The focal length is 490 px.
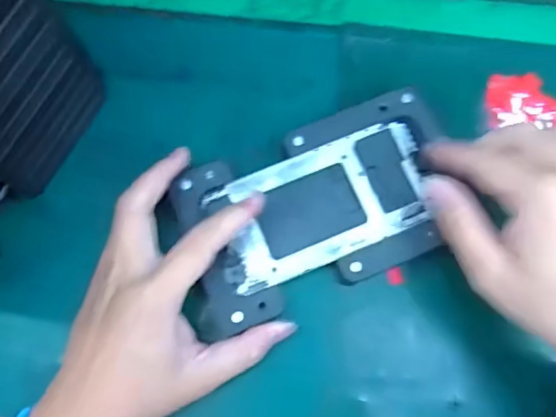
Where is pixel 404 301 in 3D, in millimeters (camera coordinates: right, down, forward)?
(89, 65, 348)

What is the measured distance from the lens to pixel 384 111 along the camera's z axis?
1.141 feet

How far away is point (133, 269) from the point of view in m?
0.28

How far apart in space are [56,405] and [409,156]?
26.9 cm

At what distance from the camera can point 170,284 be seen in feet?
0.92

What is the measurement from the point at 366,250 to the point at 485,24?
220 millimetres

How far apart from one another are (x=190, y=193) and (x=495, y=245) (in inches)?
7.46

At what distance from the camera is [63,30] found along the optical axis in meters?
0.30

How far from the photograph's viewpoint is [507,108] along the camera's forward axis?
1.192 ft

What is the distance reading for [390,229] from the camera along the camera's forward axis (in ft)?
1.07

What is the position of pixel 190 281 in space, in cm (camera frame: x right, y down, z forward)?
(-5.0, 4.2, 28.4)

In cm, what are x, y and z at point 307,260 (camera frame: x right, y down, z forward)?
(1.9, 3.4, 32.3)

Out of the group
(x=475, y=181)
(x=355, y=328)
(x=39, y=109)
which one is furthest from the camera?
(x=355, y=328)

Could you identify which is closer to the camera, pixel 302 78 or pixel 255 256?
pixel 255 256

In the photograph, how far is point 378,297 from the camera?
13.78 inches

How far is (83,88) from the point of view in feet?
1.11

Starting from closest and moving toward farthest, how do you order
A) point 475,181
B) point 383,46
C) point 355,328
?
point 475,181
point 355,328
point 383,46

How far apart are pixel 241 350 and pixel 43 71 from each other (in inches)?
8.03

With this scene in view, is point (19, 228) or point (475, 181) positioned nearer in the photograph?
point (475, 181)

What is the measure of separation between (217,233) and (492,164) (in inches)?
6.21

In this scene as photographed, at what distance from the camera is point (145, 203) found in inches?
11.48

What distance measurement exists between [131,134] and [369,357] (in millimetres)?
233

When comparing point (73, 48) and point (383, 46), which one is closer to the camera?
point (73, 48)
